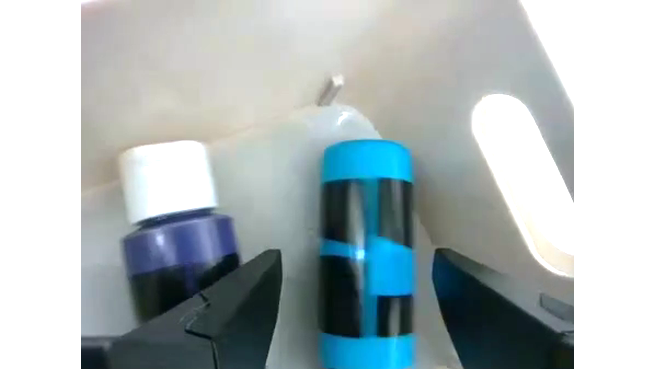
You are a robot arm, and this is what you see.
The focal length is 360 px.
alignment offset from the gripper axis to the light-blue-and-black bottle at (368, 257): Right by 0.2 cm; up by 0.6 cm.
